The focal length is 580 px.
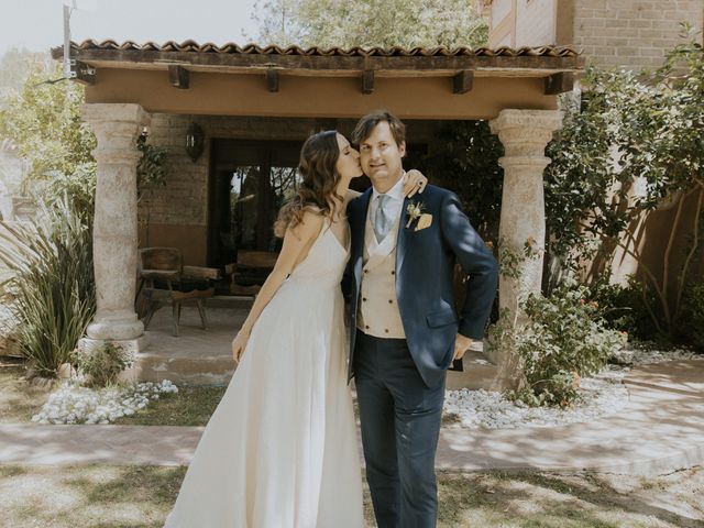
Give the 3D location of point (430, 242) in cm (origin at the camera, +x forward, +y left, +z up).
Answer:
(230, -31, 8)

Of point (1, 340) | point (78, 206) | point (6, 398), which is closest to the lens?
point (6, 398)

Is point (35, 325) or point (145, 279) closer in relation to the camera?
point (35, 325)

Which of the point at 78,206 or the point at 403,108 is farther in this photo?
the point at 78,206

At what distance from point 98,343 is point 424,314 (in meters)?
4.39

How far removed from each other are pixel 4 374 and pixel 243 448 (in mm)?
4836

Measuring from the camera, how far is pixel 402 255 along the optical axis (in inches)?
91.0

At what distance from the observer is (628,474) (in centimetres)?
390

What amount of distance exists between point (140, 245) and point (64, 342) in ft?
11.9

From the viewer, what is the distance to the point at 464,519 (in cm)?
320

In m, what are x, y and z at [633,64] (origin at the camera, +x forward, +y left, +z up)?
(8.47, -4.09, 2.90)

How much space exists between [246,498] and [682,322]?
25.1ft

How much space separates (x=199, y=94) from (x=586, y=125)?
14.7 feet

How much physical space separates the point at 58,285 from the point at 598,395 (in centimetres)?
548

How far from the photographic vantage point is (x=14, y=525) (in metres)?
3.03

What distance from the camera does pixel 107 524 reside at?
3062 mm

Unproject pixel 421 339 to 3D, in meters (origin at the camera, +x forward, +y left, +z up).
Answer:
(2.24, -0.27, -0.29)

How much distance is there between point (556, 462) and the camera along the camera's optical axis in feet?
13.0

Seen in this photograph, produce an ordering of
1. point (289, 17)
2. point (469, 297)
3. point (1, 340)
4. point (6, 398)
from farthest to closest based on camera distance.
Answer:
point (289, 17)
point (1, 340)
point (6, 398)
point (469, 297)

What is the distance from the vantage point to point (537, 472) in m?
3.86

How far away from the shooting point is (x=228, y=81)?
565 centimetres

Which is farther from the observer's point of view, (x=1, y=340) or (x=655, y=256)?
(x=655, y=256)

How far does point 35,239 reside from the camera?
605 cm
